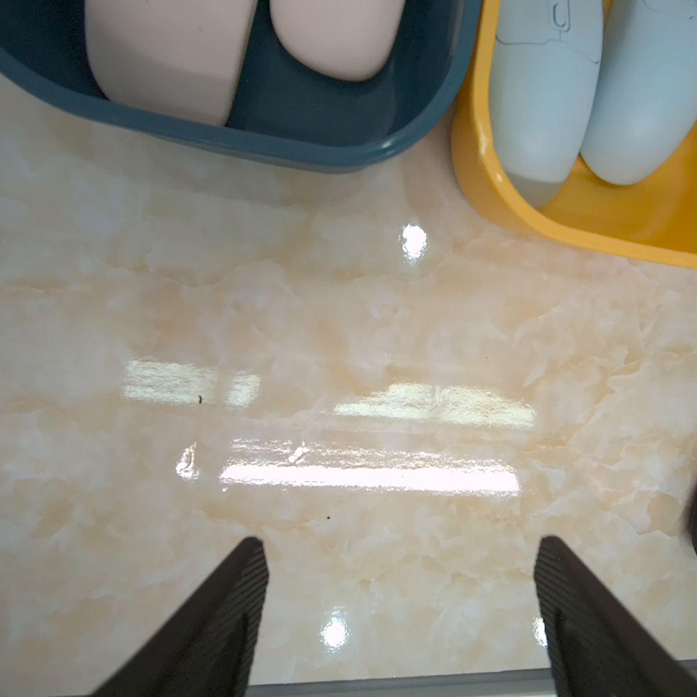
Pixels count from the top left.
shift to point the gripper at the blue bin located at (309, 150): 0.032 metres left, 0.082 metres up.
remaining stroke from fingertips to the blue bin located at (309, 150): 0.081 metres.
